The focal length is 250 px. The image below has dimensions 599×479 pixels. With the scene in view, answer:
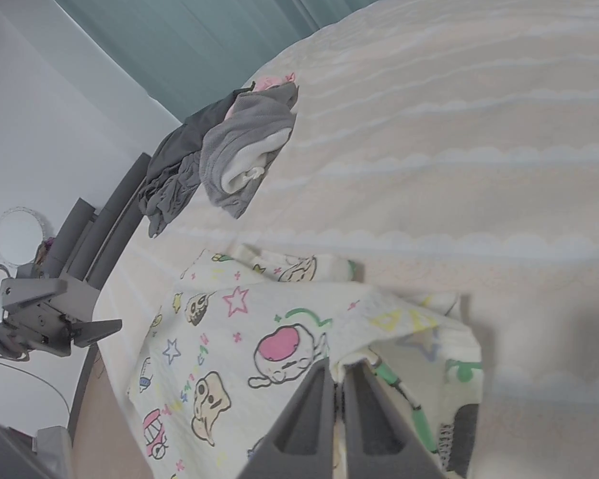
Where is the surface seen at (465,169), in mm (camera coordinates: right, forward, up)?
(124, 157, 53)

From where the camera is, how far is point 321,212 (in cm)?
23.3

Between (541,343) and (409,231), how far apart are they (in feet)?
0.358

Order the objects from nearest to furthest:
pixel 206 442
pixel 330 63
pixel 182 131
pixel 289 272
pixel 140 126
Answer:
1. pixel 206 442
2. pixel 289 272
3. pixel 330 63
4. pixel 182 131
5. pixel 140 126

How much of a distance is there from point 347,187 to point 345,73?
12.76 inches

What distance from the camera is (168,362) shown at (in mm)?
200

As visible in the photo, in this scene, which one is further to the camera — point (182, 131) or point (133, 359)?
point (182, 131)

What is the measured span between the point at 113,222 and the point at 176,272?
1.932 metres

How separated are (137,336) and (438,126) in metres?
0.522

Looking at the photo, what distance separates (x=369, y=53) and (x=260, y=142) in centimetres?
28.8

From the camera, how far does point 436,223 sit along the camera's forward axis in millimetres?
154

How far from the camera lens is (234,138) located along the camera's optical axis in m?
0.351

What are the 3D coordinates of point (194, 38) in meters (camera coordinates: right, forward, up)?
(-0.776, 1.369, 1.375)

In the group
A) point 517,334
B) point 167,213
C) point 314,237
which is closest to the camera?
point 517,334

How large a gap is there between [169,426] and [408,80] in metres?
0.438

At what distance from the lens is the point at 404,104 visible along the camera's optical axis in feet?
0.796

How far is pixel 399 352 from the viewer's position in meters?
0.089

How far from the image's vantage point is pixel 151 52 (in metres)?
1.518

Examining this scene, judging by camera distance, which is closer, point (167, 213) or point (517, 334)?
point (517, 334)

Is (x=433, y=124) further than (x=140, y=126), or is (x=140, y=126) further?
(x=140, y=126)

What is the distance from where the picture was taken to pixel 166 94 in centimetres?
189.4

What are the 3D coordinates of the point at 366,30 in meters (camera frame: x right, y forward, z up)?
(0.164, 0.522, 0.564)

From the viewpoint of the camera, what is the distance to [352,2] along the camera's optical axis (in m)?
0.954
